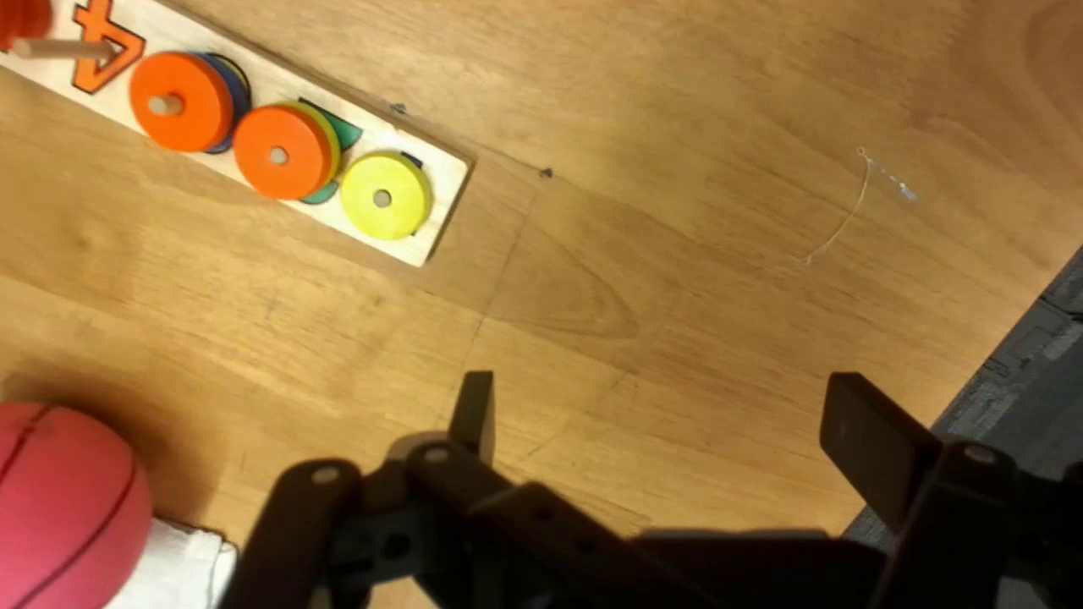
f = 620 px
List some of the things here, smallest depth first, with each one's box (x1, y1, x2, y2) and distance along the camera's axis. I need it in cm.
orange ring: [129, 52, 233, 152]; 24.0 cm
orange ring: [234, 105, 332, 200]; 24.5 cm
wooden stacking toy: [0, 0, 472, 266]; 24.7 cm
blue ring: [193, 53, 251, 154]; 24.9 cm
yellow ring: [341, 151, 432, 240]; 25.6 cm
pink ball: [0, 403, 151, 609]; 25.7 cm
white cloth: [107, 519, 237, 609]; 36.7 cm

